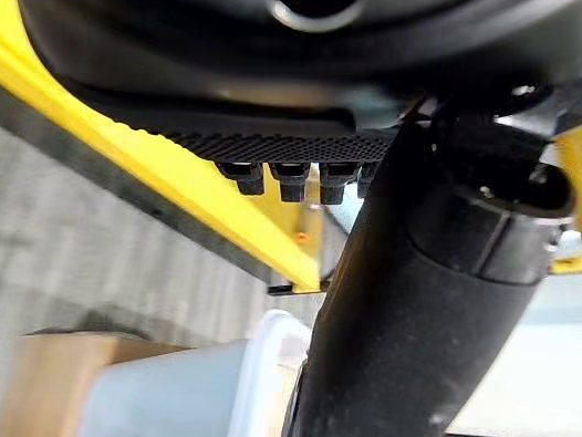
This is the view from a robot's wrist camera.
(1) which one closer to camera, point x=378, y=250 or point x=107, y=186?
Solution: point x=378, y=250
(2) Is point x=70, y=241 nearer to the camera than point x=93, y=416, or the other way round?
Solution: point x=93, y=416
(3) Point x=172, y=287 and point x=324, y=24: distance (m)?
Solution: ~0.842 metres
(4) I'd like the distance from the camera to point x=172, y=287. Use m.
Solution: ~0.814 metres
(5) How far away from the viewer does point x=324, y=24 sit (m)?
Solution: ~0.048 metres
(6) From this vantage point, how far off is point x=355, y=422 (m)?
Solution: ~0.069 metres
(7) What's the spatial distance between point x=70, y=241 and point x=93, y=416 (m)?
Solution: ~0.347 metres
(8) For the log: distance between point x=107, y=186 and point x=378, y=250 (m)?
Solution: ~0.767 metres
